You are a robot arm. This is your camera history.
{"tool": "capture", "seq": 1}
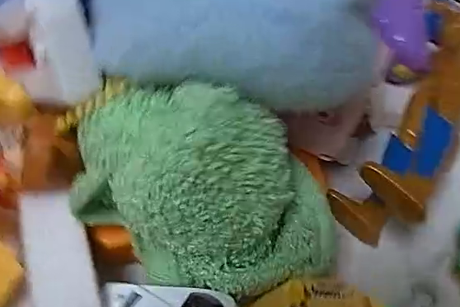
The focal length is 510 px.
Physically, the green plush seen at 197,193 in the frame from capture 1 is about 7 centimetres in length.
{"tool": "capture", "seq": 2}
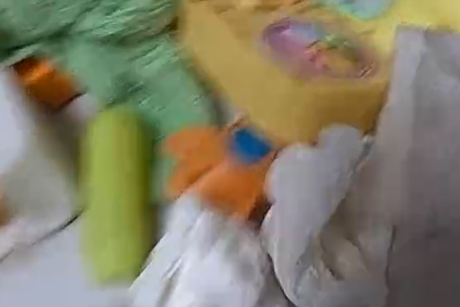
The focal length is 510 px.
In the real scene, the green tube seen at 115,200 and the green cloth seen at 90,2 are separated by 6 centimetres, point to point.
